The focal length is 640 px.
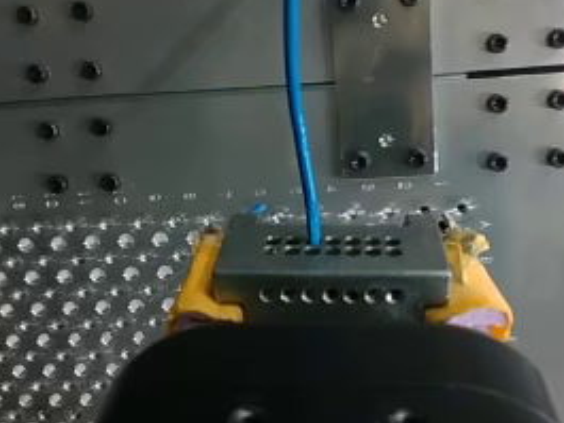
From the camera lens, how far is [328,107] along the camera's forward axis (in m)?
0.35

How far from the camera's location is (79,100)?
36.6cm

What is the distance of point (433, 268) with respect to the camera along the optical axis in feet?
0.37

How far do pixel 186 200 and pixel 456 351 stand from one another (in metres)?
0.30

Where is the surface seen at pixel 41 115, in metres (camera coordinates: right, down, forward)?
(-0.132, -0.053, 0.370)

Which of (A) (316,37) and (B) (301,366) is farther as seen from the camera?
(A) (316,37)

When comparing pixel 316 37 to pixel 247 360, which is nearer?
pixel 247 360

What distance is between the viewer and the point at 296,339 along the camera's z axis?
87mm

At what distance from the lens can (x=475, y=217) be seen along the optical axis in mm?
362

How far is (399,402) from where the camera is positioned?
2.94 inches

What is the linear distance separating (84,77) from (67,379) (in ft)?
0.60

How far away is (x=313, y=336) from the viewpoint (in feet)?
0.29

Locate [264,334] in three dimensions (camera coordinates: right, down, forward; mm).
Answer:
(-2, 17, 88)

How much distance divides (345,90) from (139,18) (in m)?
0.12

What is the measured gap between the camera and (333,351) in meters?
0.08
